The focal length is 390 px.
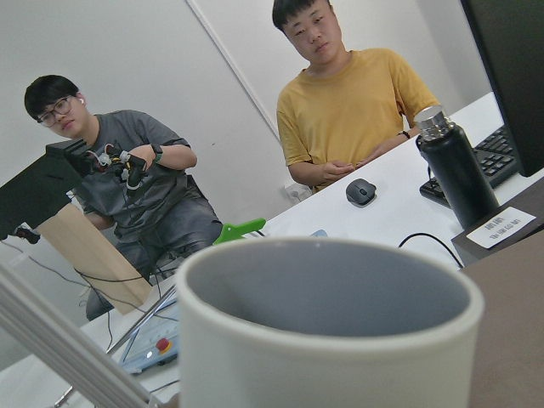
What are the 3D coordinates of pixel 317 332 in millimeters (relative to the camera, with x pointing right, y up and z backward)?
(17, -51, -153)

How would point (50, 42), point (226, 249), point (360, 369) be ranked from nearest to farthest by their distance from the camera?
point (360, 369), point (226, 249), point (50, 42)

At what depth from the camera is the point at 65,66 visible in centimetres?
220.5

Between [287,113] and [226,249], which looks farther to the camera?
[287,113]

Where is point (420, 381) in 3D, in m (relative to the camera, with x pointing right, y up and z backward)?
(0.033, -0.040, -0.087)

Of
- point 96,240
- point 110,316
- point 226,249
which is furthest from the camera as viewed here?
point 110,316

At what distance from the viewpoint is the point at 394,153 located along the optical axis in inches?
43.70

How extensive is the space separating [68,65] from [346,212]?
196.4cm

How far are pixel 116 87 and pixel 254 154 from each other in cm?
88.2

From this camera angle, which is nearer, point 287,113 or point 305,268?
point 305,268

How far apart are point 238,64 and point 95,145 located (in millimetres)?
966

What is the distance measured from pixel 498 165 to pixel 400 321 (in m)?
0.74

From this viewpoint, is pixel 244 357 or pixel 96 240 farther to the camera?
pixel 96 240

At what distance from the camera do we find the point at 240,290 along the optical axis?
0.15 meters

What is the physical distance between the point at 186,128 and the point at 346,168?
1409mm

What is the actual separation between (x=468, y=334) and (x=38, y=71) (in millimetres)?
2637

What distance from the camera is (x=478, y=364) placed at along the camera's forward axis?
38.7cm

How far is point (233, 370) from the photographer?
0.287ft

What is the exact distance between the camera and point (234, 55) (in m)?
2.20

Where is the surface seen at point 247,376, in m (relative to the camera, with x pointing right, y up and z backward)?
(-0.006, -0.038, -0.086)

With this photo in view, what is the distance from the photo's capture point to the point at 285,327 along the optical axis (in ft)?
0.50

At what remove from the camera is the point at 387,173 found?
104.0 centimetres

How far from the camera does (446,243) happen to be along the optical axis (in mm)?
704
